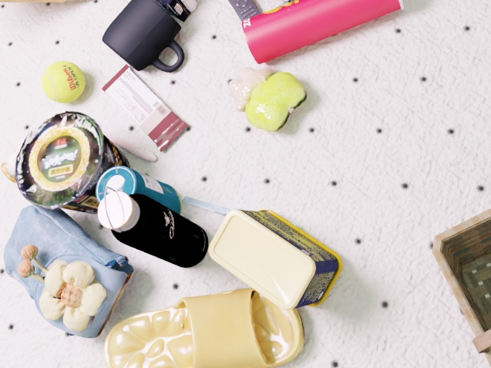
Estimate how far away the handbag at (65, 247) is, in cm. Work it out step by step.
Edges: (11, 233), (112, 309)
Actual size across the line of sight ≈ 16.8 cm
Size in pixels = sqrt((112 - 11)^2 + (309 - 233)^2) = 126 px
Focal length ≈ 710 px
Depth = focal length * actual size / size in pixels = 710 * 16.8 / 126 = 94.7 cm
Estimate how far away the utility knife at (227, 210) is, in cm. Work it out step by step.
Edges: (184, 203), (287, 220)
Actual size across the line of sight ≈ 14.1 cm
Size in pixels = sqrt((287 - 184)^2 + (220 - 203)^2) = 104 px
Depth = focal length * actual size / size in pixels = 710 * 14.1 / 104 = 96.3 cm
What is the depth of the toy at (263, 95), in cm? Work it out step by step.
Edges: (240, 71), (288, 119)
Actual size across the line of sight ≈ 9.6 cm
Size in pixels = sqrt((288 - 240)^2 + (119 - 71)^2) = 68 px
Depth = focal length * actual size / size in pixels = 710 * 9.6 / 68 = 100.2 cm
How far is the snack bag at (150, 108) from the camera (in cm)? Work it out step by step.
Edges: (113, 77), (176, 140)
Actual size across the line of sight ≈ 13.4 cm
Size in pixels = sqrt((176 - 113)^2 + (140 - 77)^2) = 89 px
Depth = focal length * actual size / size in pixels = 710 * 13.4 / 89 = 106.9 cm
